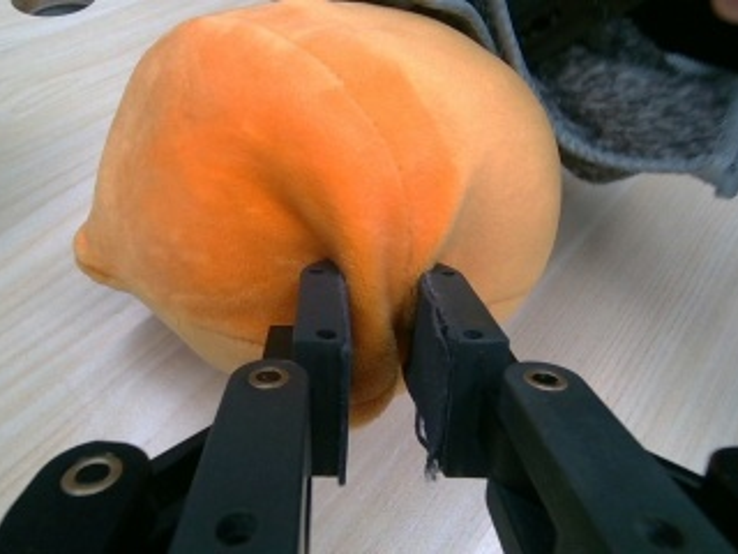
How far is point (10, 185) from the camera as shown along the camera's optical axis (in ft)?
0.676

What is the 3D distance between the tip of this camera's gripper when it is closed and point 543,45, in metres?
0.099

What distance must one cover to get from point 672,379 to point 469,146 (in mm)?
156

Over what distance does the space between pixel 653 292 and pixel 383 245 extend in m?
0.179

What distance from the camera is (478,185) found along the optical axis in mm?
95

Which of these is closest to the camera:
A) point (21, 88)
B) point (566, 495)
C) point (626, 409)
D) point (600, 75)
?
point (566, 495)

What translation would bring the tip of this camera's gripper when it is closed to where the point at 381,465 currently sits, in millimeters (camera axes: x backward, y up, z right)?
(-50, -55, 2)

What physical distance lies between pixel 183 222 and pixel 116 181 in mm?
33

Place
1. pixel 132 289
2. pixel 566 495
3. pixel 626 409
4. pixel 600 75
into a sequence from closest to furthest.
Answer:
pixel 566 495 → pixel 132 289 → pixel 600 75 → pixel 626 409

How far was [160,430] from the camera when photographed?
6.23 inches

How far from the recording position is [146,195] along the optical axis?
100mm

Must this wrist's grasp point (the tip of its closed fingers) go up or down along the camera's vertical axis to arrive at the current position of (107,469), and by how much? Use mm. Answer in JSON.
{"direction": "down", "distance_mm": 17}

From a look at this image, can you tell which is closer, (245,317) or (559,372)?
(559,372)

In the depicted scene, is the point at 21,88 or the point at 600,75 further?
the point at 21,88

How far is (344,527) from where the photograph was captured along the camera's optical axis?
0.495ft

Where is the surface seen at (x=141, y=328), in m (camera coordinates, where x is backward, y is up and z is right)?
(-0.177, -0.019, -0.083)

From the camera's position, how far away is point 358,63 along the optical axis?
0.088 m

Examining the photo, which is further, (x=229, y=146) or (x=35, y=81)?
(x=35, y=81)

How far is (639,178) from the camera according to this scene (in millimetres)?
264

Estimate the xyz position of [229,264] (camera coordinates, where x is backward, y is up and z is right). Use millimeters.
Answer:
(-96, 2, -27)

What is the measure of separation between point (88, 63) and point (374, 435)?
246mm

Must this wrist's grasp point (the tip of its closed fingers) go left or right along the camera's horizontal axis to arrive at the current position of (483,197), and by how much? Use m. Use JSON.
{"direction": "right", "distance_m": 0.019}

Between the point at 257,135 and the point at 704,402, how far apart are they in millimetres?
193

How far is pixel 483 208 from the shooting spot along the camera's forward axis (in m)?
0.097

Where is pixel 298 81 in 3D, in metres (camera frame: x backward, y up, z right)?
(-0.086, 0.034, -0.012)

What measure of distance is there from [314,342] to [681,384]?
17.9 centimetres

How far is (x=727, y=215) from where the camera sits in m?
0.256
